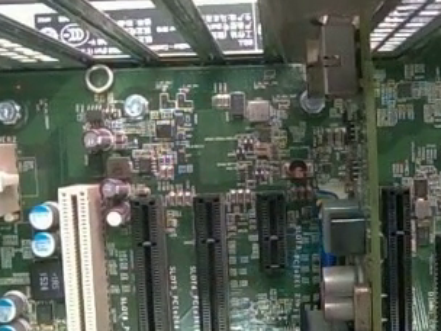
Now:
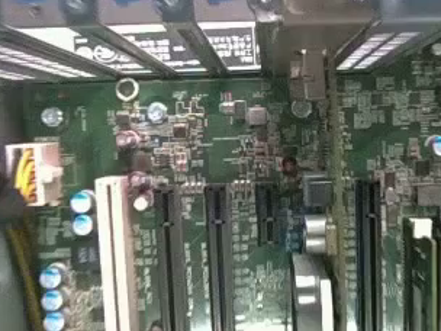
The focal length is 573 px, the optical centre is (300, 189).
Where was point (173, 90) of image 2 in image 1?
[156, 80]
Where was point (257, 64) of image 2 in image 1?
[259, 48]
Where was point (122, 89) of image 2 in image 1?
[93, 78]
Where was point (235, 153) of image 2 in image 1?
[232, 156]
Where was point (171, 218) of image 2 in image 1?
[153, 236]
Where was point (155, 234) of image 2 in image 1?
[134, 255]
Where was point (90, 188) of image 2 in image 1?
[53, 199]
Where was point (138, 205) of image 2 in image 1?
[112, 220]
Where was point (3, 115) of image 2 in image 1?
out of view
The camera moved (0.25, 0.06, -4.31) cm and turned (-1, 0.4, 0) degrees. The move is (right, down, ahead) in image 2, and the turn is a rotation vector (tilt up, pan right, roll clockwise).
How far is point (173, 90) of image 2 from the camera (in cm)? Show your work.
Same point in image 1: (156, 80)
Lens distortion: small
Without the rotation = (156, 80) rotated by (1, -0.4, 0) degrees = (151, 69)
Disparity in x = 151 − 173 = -22 px
Pixels from centre = 151 − 300 = -149 px
Depth = (focal length × move right − pixels from centre × move ahead) ÷ disparity = (573 × 0.25 − (-149) × (-4.31)) ÷ (-22) = (143.25 − 642.19) ÷ (-22) = -498.94 ÷ (-22) = 22.7 cm
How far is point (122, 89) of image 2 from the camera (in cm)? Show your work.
Same point in image 1: (93, 78)
Lens distortion: small
Without the rotation = (93, 78) rotated by (1, -0.4, 0) degrees = (88, 67)
Disparity in x = 88 − 122 = -34 px
Pixels from centre = 88 − 300 = -212 px
Depth = (focal length × move right − pixels from centre × move ahead) ÷ disparity = (573 × 0.25 − (-212) × (-4.31)) ÷ (-34) = (143.25 − 913.72) ÷ (-34) = -770.47 ÷ (-34) = 22.7 cm
